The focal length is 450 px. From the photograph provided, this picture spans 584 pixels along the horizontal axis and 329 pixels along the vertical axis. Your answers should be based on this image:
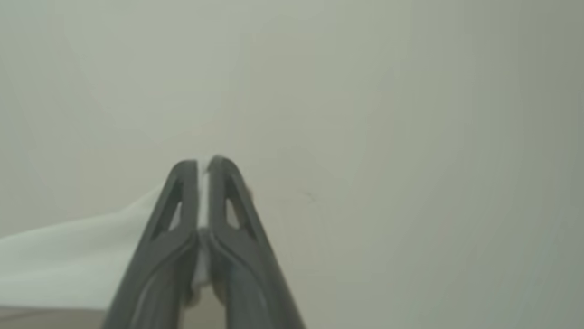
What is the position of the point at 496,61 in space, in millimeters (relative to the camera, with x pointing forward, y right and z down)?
(662, 281, -143)

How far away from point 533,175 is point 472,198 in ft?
0.29

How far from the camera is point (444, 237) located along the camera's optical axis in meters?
0.61

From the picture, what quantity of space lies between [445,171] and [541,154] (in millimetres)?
130

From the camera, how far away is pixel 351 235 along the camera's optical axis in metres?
0.60

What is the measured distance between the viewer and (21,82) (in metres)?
0.59

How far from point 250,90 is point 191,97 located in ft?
0.28

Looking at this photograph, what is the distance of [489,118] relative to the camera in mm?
648

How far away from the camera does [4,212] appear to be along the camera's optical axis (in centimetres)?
56.1

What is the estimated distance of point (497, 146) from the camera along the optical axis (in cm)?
64.1

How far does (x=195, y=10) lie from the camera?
63.8 centimetres

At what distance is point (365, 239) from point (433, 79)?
24.3cm

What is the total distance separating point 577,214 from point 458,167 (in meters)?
0.16

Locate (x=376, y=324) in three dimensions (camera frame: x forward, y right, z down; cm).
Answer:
(58.7, 10.6, 20.3)

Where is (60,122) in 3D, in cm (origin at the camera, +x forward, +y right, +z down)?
(59.1, -32.9, -6.0)

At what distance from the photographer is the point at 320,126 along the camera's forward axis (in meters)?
0.62

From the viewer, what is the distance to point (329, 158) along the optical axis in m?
0.62

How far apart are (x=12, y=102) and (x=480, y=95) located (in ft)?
2.17
